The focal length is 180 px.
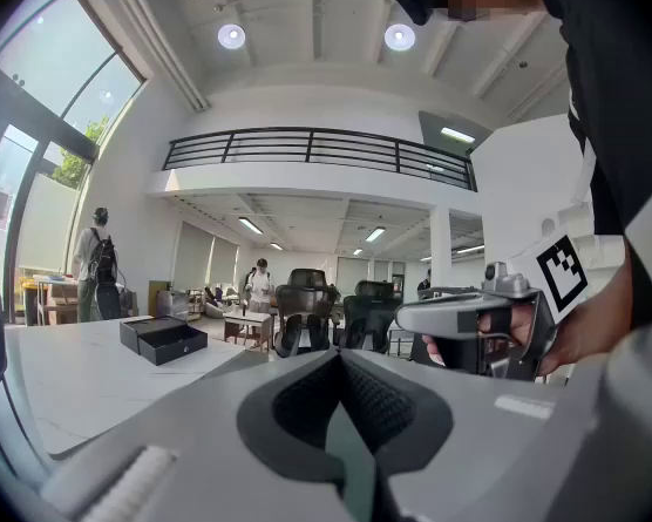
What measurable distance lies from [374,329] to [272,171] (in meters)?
2.659

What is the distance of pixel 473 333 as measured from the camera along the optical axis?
0.392 feet

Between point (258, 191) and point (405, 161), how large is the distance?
2697 millimetres

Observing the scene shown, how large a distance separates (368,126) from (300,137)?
1393 mm

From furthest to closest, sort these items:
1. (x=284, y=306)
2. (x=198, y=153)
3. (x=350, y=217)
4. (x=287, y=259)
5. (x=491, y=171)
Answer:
1. (x=287, y=259)
2. (x=350, y=217)
3. (x=198, y=153)
4. (x=491, y=171)
5. (x=284, y=306)

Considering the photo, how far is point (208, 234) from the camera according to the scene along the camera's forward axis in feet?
16.864

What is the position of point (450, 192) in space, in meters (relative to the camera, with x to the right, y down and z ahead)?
(2.210, -1.237, 2.616)

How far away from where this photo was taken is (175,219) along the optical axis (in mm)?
3596

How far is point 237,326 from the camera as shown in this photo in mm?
2535

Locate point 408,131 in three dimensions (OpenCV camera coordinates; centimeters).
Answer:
(170.4, -275.4, 302.8)

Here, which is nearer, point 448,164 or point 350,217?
point 448,164

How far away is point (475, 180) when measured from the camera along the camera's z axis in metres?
2.740

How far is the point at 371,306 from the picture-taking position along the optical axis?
150.3cm

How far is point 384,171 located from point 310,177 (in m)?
1.197

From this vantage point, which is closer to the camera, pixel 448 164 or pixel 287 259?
pixel 448 164

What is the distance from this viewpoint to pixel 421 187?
261.1cm

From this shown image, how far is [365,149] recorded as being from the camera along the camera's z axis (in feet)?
9.459

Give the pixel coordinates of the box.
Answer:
(162,338)
